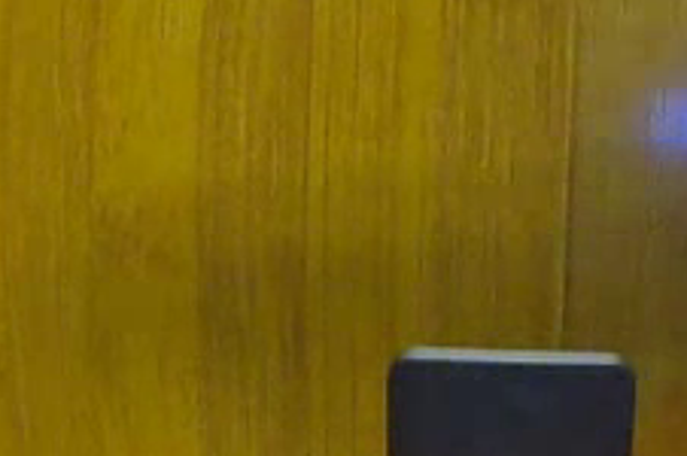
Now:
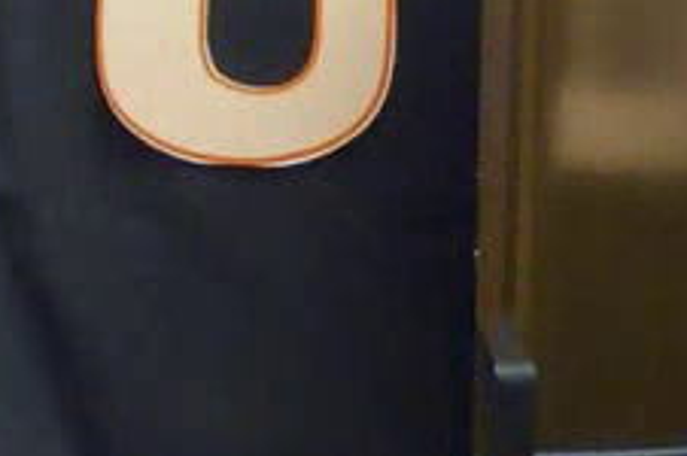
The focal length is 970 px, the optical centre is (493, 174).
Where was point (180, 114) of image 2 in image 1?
out of view
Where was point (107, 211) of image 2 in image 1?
out of view
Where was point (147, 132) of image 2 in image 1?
out of view
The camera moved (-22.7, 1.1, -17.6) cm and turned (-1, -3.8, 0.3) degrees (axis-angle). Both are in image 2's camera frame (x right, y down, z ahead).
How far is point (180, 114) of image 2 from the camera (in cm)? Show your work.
Same point in image 1: out of view, so can't triangulate
Estimated depth ≈ 83.7 cm
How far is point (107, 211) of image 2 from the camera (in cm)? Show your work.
Same point in image 1: out of view, so can't triangulate
Estimated depth ≈ 86.3 cm
